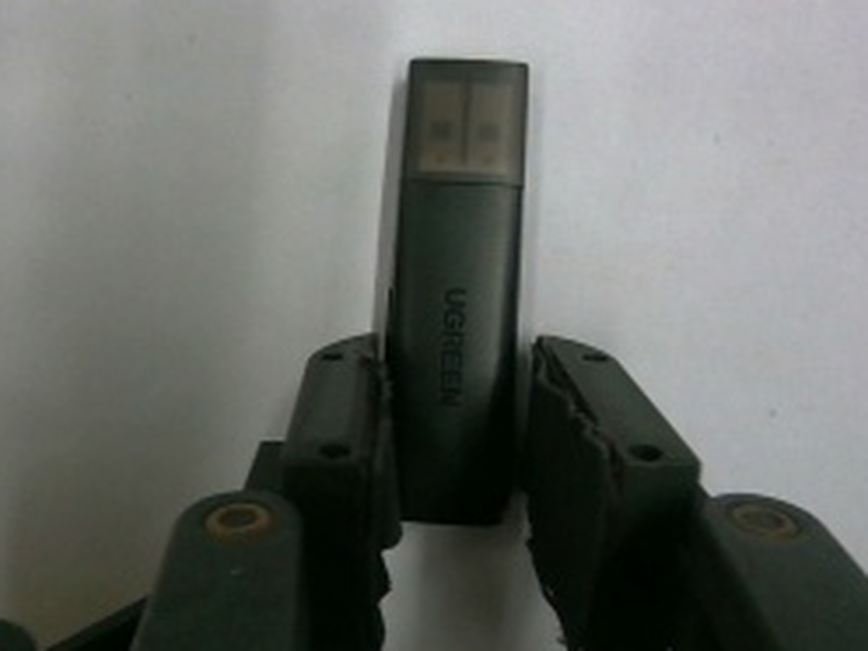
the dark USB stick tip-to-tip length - 5.9 cm
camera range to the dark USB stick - 8.9 cm
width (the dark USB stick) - 1.4 cm
